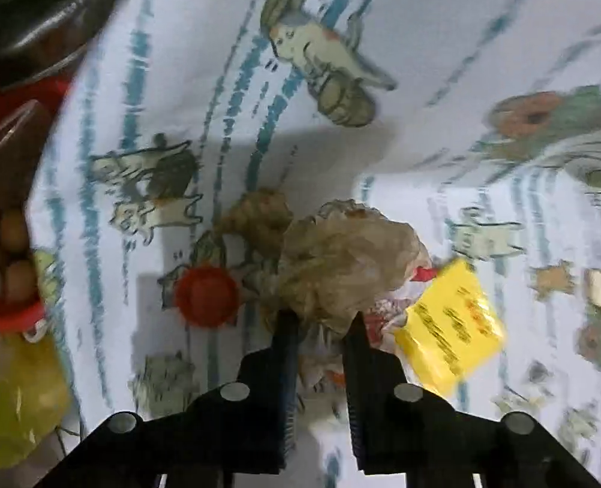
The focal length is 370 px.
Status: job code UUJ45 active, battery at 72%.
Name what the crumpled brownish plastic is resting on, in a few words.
A cloth printed with animals

Camera-to-yellow packet seen at (453,328) range? [mm] Answer in a sentence.
That's 178 mm.

How much distance lies between the surface at (158,166) and the yellow packet seen at (453,328), point to point? [mm] Tell me briefly.
About 162 mm.

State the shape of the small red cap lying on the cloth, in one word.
Round

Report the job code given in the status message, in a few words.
UUJ45

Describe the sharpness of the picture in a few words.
Soft and slightly blurry

